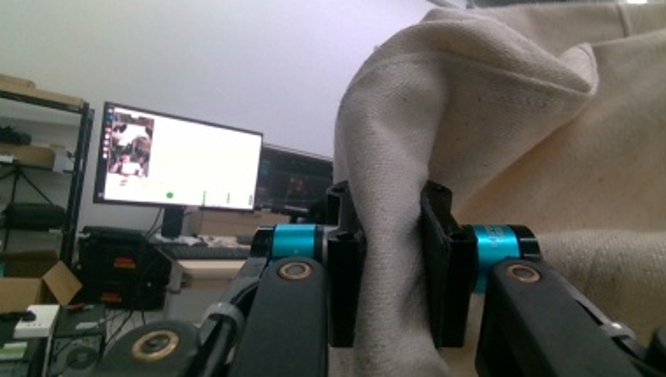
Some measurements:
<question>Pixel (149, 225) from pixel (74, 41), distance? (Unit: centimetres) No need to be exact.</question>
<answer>128</answer>
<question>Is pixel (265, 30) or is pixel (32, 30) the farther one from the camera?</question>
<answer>pixel (265, 30)</answer>
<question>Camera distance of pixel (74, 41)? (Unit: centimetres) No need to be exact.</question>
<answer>251</answer>
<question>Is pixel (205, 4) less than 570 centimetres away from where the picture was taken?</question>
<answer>yes</answer>
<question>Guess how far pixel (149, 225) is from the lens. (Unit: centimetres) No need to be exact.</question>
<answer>279</answer>
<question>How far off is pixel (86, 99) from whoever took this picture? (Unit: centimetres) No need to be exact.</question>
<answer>254</answer>
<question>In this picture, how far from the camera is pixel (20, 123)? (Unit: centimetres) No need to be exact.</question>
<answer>249</answer>
